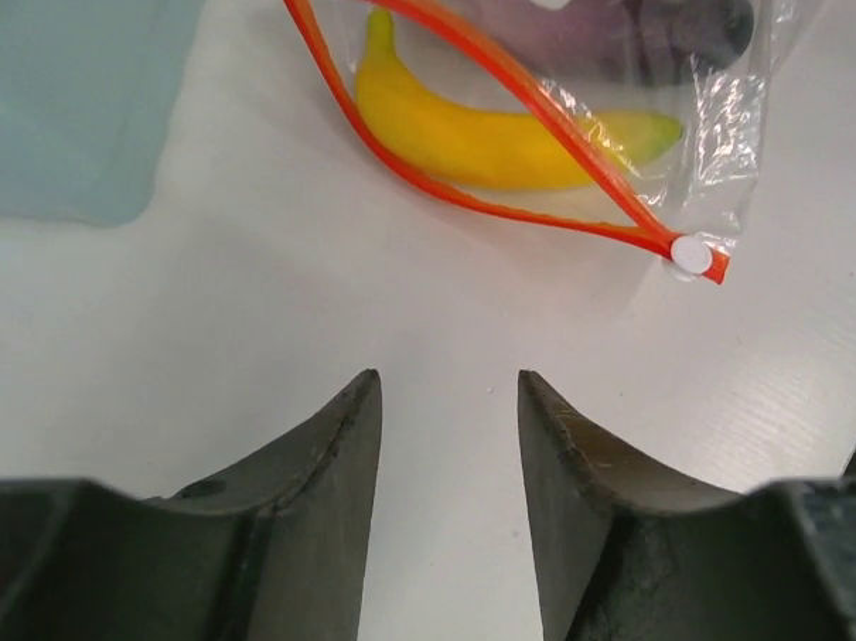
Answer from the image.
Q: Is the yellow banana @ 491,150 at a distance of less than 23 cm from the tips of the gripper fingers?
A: Yes
